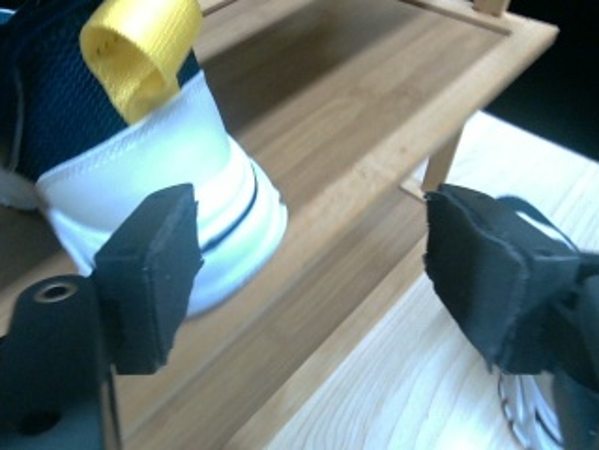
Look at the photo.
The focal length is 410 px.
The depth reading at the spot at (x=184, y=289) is 9.2 centimetres.
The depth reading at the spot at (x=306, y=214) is 17.8 centimetres.
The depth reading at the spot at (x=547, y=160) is 46.1 centimetres.
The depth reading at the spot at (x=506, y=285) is 7.8 centimetres.
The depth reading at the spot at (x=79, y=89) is 13.9 centimetres.
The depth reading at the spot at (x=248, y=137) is 21.8 centimetres.
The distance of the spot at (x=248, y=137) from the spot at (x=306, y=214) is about 6.5 centimetres.
